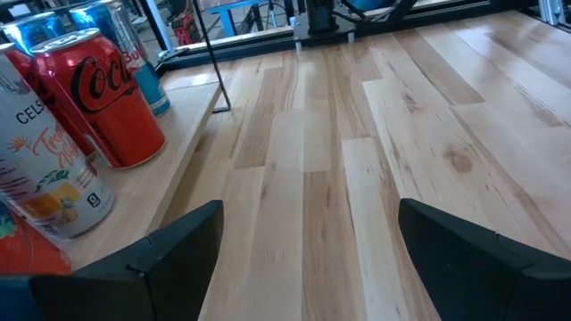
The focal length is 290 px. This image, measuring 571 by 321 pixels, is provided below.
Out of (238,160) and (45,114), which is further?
(238,160)

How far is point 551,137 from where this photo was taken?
0.278m

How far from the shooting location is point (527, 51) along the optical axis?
41.8cm

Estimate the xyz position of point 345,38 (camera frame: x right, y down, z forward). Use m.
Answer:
(0.119, -0.254, 0.588)

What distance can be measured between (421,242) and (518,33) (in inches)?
21.97

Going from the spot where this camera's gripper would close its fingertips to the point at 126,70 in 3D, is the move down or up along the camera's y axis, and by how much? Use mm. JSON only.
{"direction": "up", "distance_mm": 102}

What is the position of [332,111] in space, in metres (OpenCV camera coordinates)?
(0.061, -0.069, 0.392)

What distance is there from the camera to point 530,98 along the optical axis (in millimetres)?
332

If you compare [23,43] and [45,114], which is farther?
[23,43]

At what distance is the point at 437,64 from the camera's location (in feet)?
1.437

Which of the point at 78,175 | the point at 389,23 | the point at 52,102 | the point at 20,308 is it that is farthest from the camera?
the point at 389,23

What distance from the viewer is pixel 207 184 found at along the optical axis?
324mm

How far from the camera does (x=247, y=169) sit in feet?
1.084

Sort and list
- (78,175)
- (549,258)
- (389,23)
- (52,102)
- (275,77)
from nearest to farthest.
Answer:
(549,258) < (78,175) < (52,102) < (275,77) < (389,23)

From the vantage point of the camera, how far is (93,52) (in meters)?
0.232

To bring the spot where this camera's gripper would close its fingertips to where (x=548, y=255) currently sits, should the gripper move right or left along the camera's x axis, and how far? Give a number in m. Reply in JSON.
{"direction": "right", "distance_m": 0.048}

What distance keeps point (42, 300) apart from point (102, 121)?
26.1cm

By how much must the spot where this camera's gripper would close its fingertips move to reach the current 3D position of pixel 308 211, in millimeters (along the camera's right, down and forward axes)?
(9, 26, 157)

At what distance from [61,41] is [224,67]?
0.391 meters

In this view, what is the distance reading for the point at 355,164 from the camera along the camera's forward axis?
303 millimetres

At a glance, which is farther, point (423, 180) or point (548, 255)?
point (423, 180)

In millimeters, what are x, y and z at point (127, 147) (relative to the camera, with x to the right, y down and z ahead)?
(-154, -15, 276)

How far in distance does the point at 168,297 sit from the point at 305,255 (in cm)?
17.5

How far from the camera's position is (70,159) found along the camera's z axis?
21.1 cm

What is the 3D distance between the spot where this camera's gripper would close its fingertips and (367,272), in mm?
129

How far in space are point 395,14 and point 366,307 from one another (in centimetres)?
56.4
